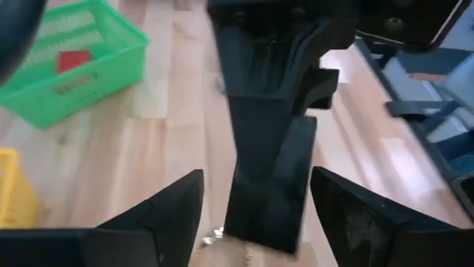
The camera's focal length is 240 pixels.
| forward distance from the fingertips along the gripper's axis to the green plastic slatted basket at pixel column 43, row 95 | 12.1 cm |
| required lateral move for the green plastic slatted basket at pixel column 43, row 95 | left |
